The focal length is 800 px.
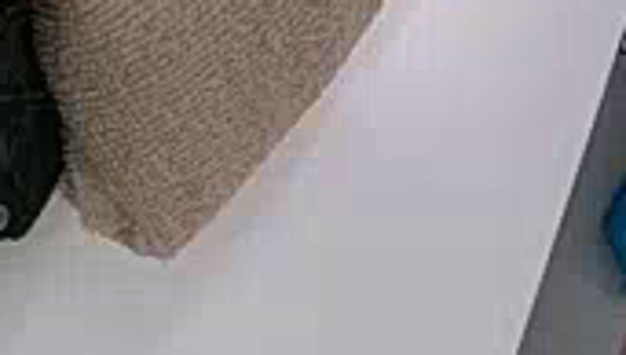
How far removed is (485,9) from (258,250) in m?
0.144

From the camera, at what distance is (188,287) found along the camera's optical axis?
0.252m

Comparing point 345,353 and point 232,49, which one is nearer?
point 232,49

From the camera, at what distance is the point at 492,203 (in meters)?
0.340

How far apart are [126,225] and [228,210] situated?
4.0cm

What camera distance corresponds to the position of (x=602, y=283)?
1.902 metres

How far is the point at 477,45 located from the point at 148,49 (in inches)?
6.45

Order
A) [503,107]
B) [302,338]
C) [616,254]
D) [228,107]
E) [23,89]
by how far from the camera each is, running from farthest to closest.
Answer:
[616,254]
[503,107]
[302,338]
[228,107]
[23,89]

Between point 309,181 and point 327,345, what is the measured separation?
0.197ft

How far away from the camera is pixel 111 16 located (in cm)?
20.0

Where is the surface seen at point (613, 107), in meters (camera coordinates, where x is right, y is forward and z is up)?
(0.712, 1.850, 0.165)

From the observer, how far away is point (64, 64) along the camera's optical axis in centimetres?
20.3

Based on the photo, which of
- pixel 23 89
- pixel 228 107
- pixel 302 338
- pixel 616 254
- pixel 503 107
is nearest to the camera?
pixel 23 89

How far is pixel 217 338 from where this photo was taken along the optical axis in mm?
261

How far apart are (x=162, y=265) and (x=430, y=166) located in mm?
119

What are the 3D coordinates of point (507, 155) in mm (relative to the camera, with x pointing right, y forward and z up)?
(84, 344, 10)

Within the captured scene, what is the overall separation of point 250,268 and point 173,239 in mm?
40

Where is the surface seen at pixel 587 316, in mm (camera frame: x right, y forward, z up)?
(645, 1880, -324)

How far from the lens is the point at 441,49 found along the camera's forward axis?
1.026ft

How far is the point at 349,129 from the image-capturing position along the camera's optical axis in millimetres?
287

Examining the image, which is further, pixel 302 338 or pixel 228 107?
pixel 302 338

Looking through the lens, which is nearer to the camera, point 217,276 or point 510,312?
point 217,276

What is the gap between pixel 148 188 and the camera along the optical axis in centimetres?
22.3
